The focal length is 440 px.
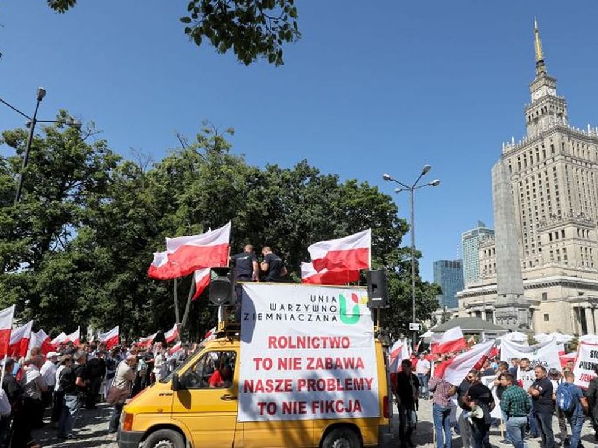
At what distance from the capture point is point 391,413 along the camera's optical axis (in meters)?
8.69

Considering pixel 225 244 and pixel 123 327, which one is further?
pixel 123 327

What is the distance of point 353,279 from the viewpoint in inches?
434

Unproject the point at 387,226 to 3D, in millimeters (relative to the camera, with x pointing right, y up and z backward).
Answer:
(7444, -206, -36808)

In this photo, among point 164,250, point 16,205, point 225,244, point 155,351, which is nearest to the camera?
point 225,244

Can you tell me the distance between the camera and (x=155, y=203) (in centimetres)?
3001

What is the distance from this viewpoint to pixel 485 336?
25121 mm

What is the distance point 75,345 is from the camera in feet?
54.2

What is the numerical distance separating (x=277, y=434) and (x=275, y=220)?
27.2m

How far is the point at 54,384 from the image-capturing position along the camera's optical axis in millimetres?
11033

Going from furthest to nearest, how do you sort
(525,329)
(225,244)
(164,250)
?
(525,329)
(164,250)
(225,244)

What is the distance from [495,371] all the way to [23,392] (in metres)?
11.3

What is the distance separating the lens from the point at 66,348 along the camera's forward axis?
621 inches

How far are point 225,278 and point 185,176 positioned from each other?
2508 centimetres

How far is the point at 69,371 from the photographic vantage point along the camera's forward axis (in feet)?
35.7

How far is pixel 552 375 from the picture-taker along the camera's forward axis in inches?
438

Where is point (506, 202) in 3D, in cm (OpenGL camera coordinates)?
(1625, 165, -3429)

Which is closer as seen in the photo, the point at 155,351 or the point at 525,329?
the point at 155,351

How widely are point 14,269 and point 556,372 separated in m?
24.7

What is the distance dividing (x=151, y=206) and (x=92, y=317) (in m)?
8.30

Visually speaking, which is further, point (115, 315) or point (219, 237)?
point (115, 315)

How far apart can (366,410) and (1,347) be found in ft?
24.6

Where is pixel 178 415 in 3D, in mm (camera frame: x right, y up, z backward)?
(-2054, -3269, -7515)
